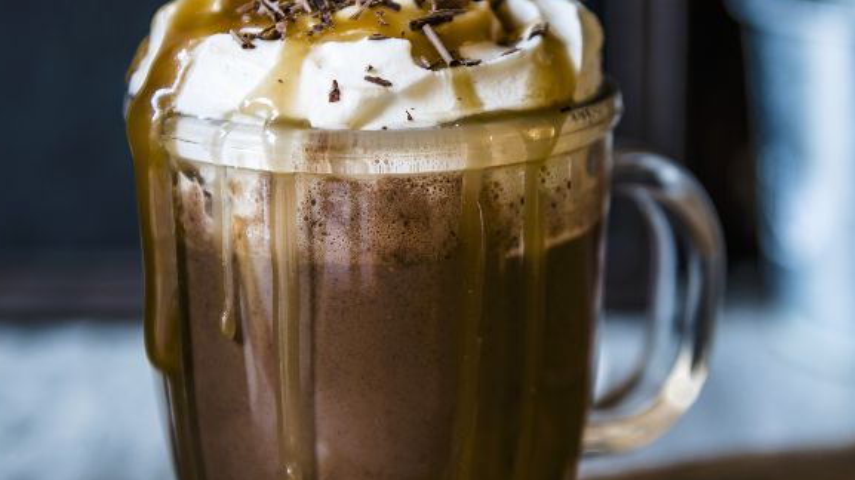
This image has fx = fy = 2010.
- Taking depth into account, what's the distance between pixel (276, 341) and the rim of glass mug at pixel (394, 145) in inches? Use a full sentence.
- The vector from pixel (276, 341) to the rim of glass mug at pixel (394, 145) has a length of 1.7 inches.
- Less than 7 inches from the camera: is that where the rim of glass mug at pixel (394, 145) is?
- no
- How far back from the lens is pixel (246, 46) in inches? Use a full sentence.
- The range from the camera to pixel (246, 46) is 13.1 inches.
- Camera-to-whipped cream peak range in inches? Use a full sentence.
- From the lens, the whipped cream peak is about 13.1 inches away.
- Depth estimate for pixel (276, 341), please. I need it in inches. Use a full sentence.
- From the viewpoint of this photo, pixel (276, 341) is 13.5 inches away.
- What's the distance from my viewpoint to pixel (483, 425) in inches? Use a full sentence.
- Pixel (483, 425) sits 14.0 inches from the camera.
